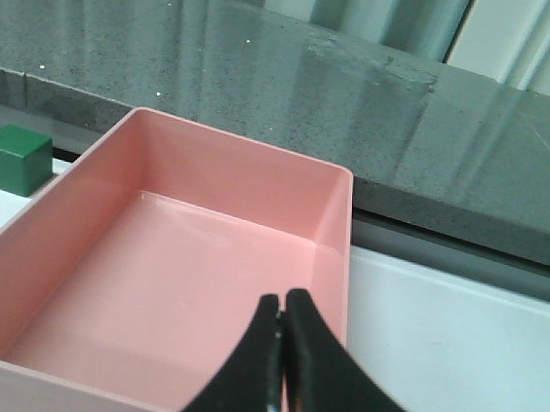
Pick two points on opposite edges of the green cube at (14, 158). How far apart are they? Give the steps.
Real size ≈ 7.3 cm
Edges: (14, 125), (16, 193)
Size in the image = √((16 − 14)² + (193 − 125)²) = 68 px
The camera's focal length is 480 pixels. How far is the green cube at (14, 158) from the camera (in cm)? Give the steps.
Depth = focal length × real size ÷ size in the image = 480 × 7.3 ÷ 68 = 51.5 cm
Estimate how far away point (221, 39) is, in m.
0.803
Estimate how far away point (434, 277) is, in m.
0.570
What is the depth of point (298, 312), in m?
0.100
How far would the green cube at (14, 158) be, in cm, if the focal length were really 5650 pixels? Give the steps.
Depth = focal length × real size ÷ size in the image = 5650 × 7.3 ÷ 68 = 606.5 cm
